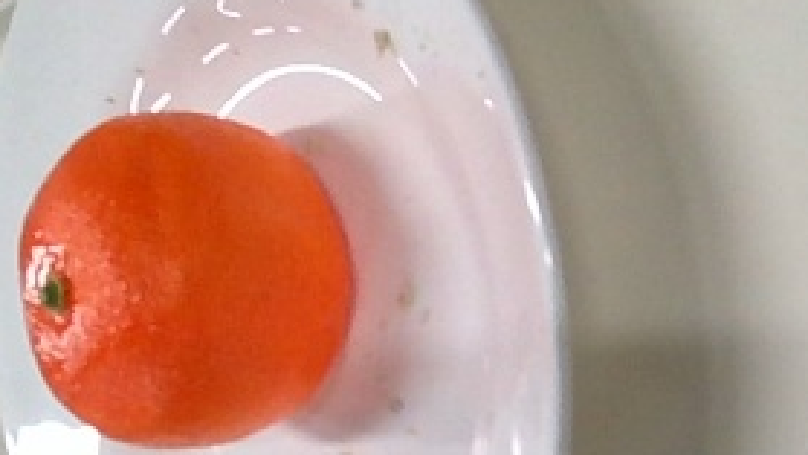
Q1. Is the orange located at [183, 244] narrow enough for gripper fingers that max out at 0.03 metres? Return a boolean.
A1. False

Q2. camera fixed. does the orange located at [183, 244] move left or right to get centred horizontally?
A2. Right

